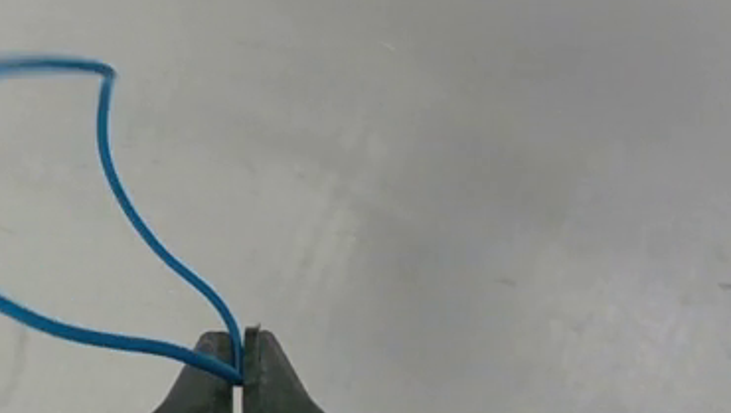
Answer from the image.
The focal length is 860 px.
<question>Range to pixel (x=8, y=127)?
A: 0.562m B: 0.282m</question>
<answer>B</answer>
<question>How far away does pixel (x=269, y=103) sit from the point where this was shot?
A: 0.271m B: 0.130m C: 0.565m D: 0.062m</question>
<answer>A</answer>
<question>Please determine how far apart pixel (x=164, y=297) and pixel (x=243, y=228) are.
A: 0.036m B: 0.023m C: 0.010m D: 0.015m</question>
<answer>A</answer>
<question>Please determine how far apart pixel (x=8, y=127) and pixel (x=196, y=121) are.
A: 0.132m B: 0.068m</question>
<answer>B</answer>
